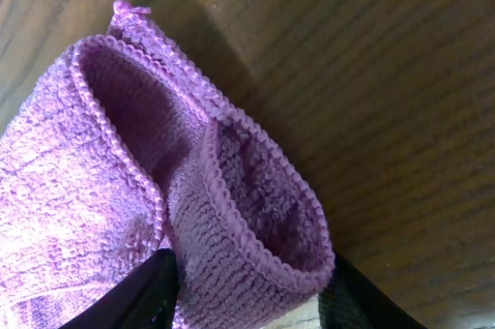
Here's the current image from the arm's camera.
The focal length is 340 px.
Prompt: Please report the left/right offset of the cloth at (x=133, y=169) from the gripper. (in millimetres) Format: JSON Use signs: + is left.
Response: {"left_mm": 33}

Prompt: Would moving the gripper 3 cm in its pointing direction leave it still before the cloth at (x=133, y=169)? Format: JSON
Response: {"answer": false}

